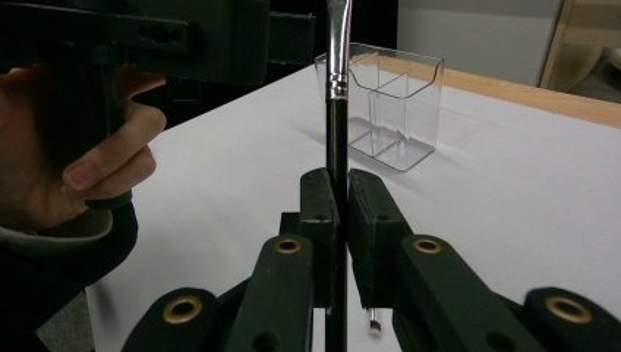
Prompt: what is distance of pixel (372, 214) to the camera
(A) 0.257 metres
(B) 0.113 metres
(C) 0.075 metres
(D) 0.170 metres
Response: C

Prompt: Work out how far pixel (286, 188) is from the camera's viewpoint.
(A) 0.185 metres
(B) 0.348 metres
(C) 0.654 metres
Response: B

Prompt: Depth reading at pixel (406, 68)?
(A) 0.689 metres
(B) 0.330 metres
Response: B

Prompt: Assess if pixel (416, 299) is at a larger distance from the camera than pixel (172, 154).
(A) No
(B) Yes
Response: A

